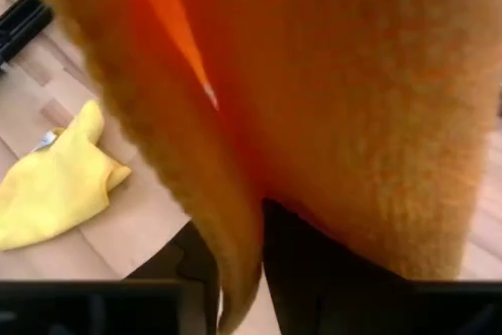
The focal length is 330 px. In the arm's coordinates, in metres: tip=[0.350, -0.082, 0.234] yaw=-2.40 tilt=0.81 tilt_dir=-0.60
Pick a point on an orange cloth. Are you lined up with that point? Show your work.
Orange cloth: pixel (353, 61)
Spot straight below the gripper: (284, 270)
Error right in the picture ≈ 0.028 m
Error up in the picture ≈ 0.012 m
Picture right, in the arm's axes = (cos(yaw), sin(yaw)) = (cos(-2.40), sin(-2.40)) = (-0.737, -0.675)
Picture up, in the arm's axes = (-sin(yaw), cos(yaw)) = (0.675, -0.737)
Move = error right × picture right + error up × picture up = 0.028 × (-0.737, -0.675) + 0.012 × (0.675, -0.737) = (-0.013, -0.028) m
Target = tip + move = (0.350, -0.082) + (-0.013, -0.028) = (0.337, -0.110) m
Length of the move = √((-0.013)² + (-0.028)²) = 0.031 m
Lined up (within 0.02 m)? 0.031 ≥ 0.02, so no
